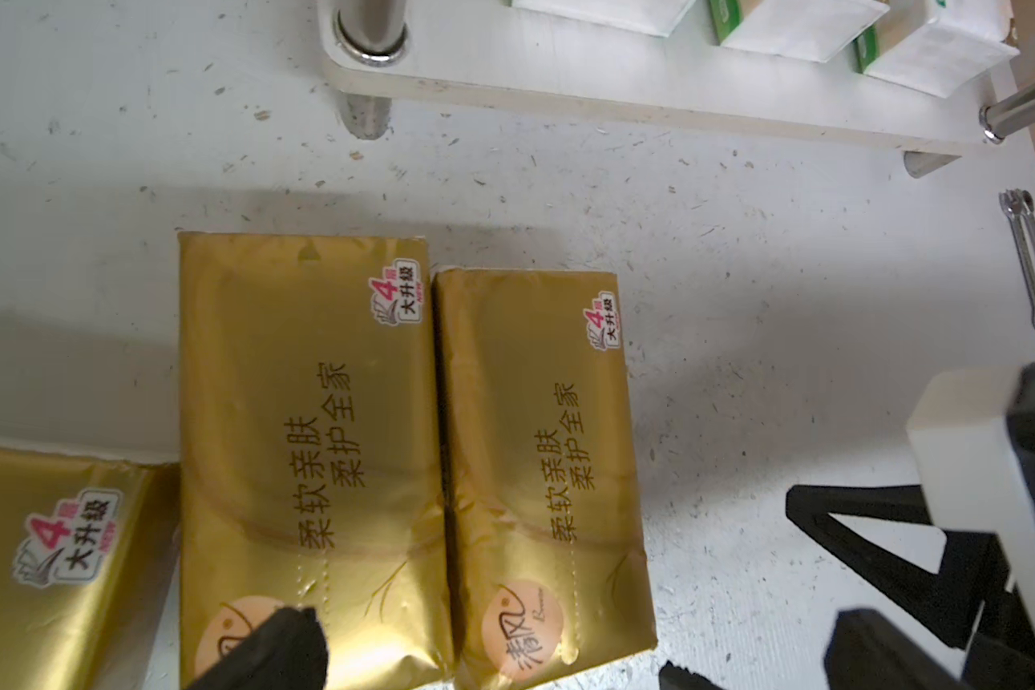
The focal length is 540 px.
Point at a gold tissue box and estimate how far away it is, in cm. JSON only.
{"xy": [556, 611], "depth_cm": 20.0}
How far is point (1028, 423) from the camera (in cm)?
12.0
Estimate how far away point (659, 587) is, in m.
0.302
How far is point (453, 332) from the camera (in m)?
0.214
